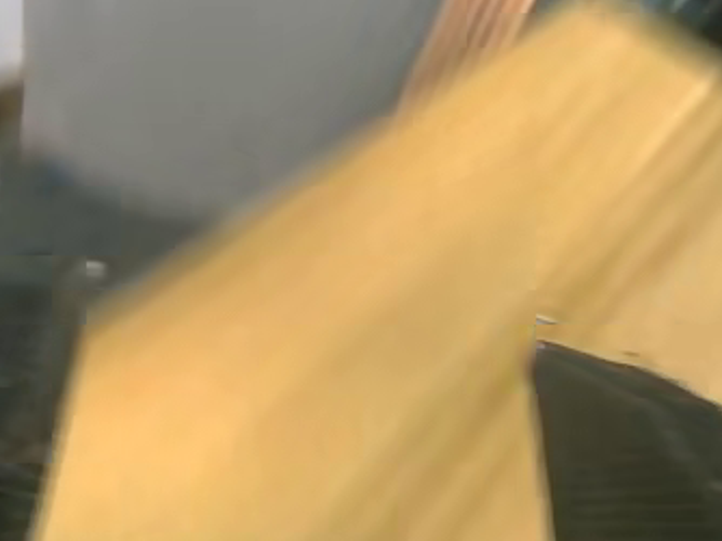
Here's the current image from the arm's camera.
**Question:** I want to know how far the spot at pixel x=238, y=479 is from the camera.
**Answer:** 271 mm

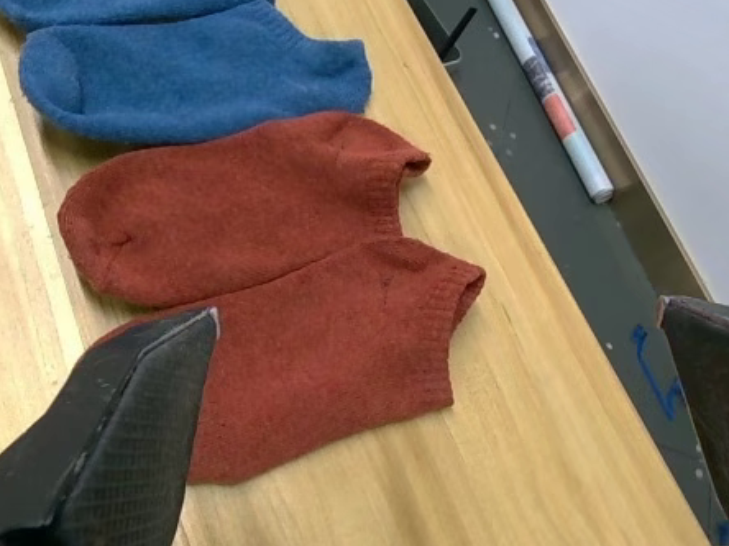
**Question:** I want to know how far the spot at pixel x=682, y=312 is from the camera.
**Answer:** 97 mm

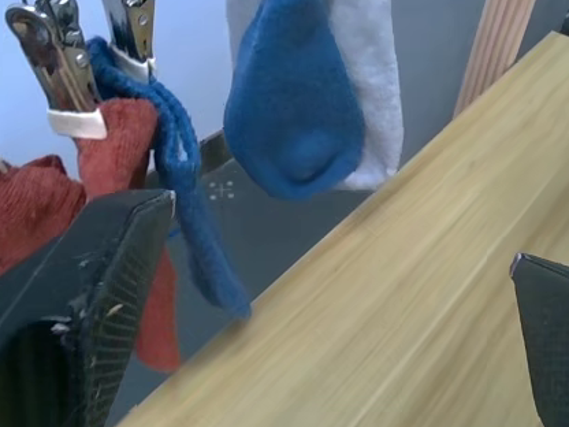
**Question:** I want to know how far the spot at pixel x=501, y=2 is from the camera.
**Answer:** 533 mm

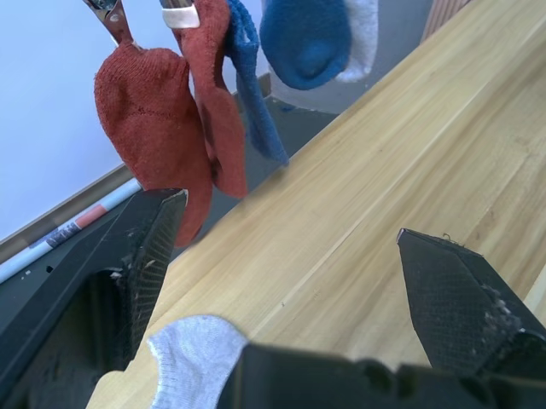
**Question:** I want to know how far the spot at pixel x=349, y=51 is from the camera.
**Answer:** 306 mm

